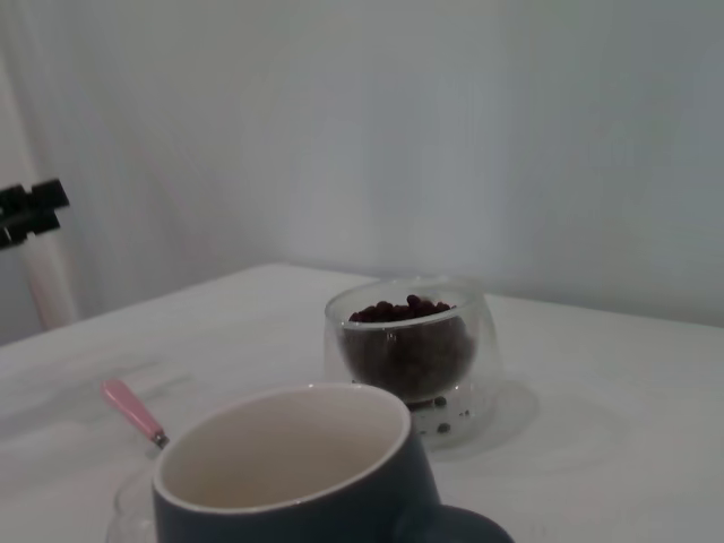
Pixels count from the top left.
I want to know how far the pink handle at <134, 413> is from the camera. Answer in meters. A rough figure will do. The depth is 0.43 m.
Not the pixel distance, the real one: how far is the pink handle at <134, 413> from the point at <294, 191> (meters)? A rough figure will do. approx 0.35 m
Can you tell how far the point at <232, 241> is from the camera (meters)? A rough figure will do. The camera is 0.84 m from the point at <232, 241>.
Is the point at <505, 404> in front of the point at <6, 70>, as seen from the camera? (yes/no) yes
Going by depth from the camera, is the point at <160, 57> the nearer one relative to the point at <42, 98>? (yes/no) yes
